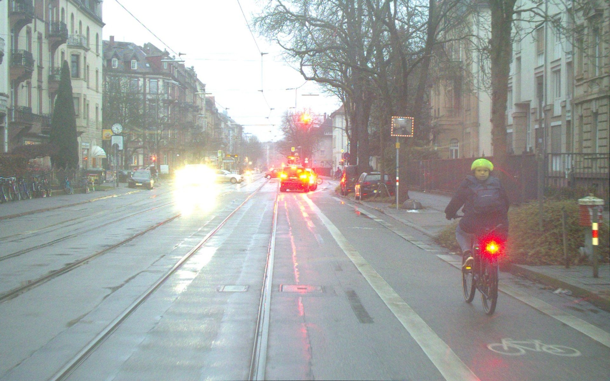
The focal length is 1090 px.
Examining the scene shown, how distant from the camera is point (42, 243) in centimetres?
2199

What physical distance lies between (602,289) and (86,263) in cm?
828

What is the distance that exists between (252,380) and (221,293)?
529 centimetres

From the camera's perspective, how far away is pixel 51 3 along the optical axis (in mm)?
78615

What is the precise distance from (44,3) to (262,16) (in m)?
24.1

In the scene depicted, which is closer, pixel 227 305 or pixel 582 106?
pixel 227 305

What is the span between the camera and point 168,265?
1712cm

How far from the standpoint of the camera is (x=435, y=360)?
896 cm

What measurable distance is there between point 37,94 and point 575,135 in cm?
3772

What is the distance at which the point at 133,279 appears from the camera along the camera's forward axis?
14829 mm

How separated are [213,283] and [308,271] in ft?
7.81

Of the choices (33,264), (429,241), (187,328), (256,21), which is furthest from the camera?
(256,21)

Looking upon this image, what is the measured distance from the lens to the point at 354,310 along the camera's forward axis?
12100 millimetres

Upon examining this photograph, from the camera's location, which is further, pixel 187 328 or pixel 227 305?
pixel 227 305

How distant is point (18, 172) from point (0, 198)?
2.55m

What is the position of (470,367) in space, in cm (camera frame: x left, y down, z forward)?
(-132, 142, 858)

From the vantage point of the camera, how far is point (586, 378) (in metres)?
8.35

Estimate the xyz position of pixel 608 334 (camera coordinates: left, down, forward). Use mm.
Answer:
(-2980, 1433, 10606)

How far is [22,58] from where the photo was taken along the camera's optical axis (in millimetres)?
69632

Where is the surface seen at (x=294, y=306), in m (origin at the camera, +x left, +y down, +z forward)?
(0.10, 1.33, 12.17)

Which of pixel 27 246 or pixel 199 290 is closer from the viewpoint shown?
pixel 199 290

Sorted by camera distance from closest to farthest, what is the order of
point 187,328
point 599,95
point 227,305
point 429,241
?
point 187,328 < point 227,305 < point 429,241 < point 599,95

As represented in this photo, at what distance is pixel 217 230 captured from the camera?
2635 centimetres
